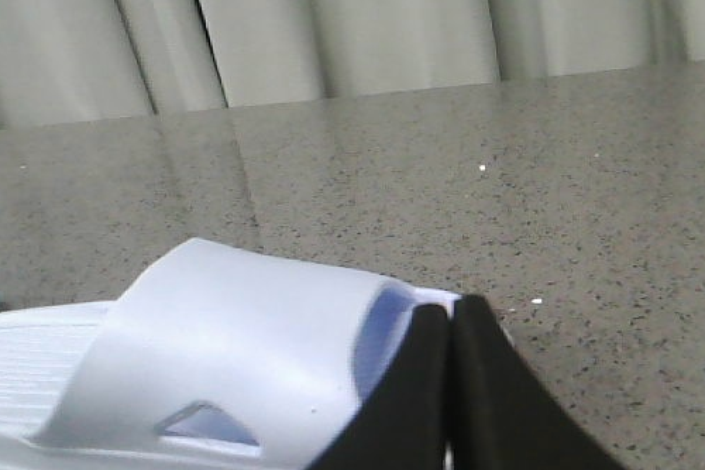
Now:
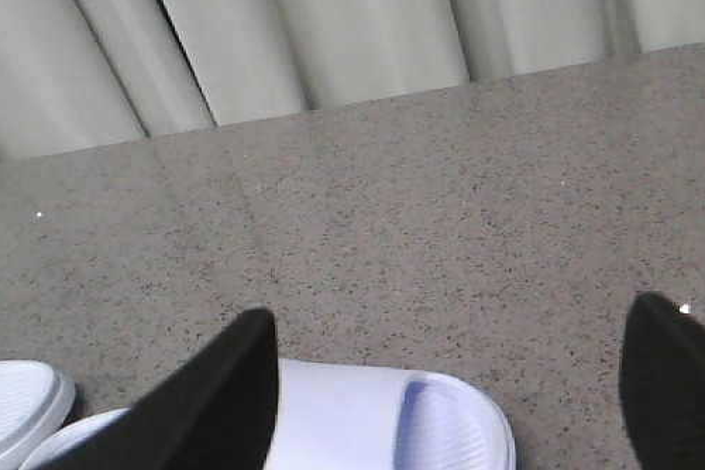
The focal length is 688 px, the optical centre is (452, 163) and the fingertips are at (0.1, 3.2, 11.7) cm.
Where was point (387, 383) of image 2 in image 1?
[359, 280]
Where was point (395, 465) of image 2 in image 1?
[356, 357]
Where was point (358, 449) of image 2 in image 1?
[313, 336]
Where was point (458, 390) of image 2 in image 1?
[449, 300]
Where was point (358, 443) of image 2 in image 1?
[315, 331]
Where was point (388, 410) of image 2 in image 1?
[355, 301]
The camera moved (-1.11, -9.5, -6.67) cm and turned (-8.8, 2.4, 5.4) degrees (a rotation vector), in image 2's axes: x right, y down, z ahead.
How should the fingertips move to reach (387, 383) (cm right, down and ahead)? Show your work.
Match in image 1: (359, 280)
Lens distortion: small
Corrected for the turn = (359, 280) rotated by (8.8, -2.4, -5.4) degrees = (337, 183)
Parallax in y = 183 − 383 = -200 px
Pixels from centre = 183 − 163 = 20 px
Depth = (focal length × move down − pixels from centre × move ahead) / parallax = (688 × (-9.5) − 20 × (-6.67)) / (-200) = (-6536 − (-133.4)) / (-200) = -6402.6 / (-200) = 32.0 cm
Right of the camera = (x − centre x) × depth / focal length = (387 − 452) × 32.0 / 688 = -3.0 cm
Down from the camera = (y − centre y) × depth / focal length = (383 − 163) × 32.0 / 688 = 10.2 cm
From the fingertips = (right, down, depth) − fingertips = (-3.0, 10.2, 32.0) − (0.1, 3.2, 11.7) = (-3.1, 7.0, 20.3) cm
Would the fingertips close on that exact spot? no
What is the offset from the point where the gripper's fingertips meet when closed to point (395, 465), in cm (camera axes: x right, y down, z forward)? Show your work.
Match in image 1: (356, 357)
Lens distortion: small
Corrected for the turn = (356, 357) rotated by (8.8, -2.4, -5.4) degrees = (343, 257)
Parallax in y = 257 − 465 = -208 px
Pixels from centre = 257 − 163 = 94 px
Depth = (focal length × move down − pixels from centre × move ahead) / parallax = (688 × (-9.5) − 94 × (-6.67)) / (-208) = (-6536 − (-626.98)) / (-208) = -5909.02 / (-208) = 28.4 cm
Right of the camera ≈ -2.3 cm
Down from the camera ≈ 12.3 cm
From the fingertips = (right, down, depth) − fingertips = (-2.3, 12.3, 28.4) − (0.1, 3.2, 11.7) = (-2.4, 9.1, 16.7) cm
Would the fingertips close on that exact spot? no
